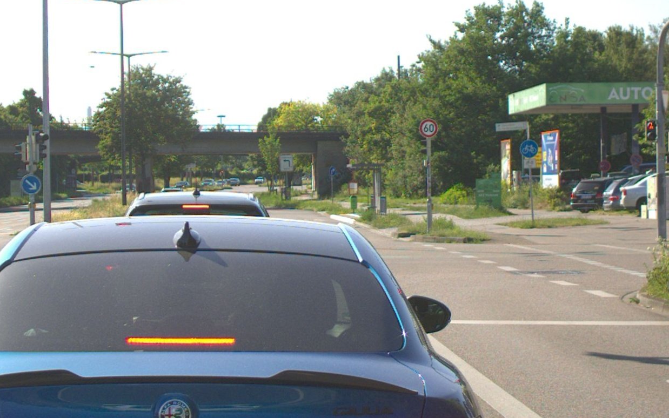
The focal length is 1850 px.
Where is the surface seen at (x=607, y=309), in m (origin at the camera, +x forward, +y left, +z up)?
(23.57, -3.45, -1.27)

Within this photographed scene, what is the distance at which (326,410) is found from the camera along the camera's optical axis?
4570 millimetres

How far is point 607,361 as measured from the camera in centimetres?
1692

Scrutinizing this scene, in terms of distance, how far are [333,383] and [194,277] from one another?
0.46 metres

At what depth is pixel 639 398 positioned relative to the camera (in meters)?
14.0

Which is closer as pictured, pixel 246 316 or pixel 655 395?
pixel 246 316

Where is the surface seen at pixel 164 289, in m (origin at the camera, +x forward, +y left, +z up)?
(5.04, 0.47, -0.22)

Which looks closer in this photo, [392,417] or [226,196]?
[392,417]

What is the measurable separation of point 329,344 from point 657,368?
11708 mm

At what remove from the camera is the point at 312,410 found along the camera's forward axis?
15.1 feet

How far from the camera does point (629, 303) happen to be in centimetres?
2472

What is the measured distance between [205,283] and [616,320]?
56.3 ft

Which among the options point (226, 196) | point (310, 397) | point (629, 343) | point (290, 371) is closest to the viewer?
point (310, 397)

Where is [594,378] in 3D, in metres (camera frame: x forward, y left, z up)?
(15.46, -2.15, -1.40)

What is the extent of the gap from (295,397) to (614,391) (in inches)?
398

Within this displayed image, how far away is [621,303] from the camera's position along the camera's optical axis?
24762 mm

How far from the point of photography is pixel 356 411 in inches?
182

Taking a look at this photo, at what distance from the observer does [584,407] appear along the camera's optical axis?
13258 mm

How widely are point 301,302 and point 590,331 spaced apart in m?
15.4

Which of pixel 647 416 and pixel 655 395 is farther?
pixel 655 395

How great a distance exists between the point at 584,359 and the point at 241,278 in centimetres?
1194

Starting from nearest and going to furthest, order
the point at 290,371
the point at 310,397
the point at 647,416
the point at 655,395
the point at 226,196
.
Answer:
the point at 310,397
the point at 290,371
the point at 647,416
the point at 655,395
the point at 226,196

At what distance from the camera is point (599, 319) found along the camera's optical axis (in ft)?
71.4
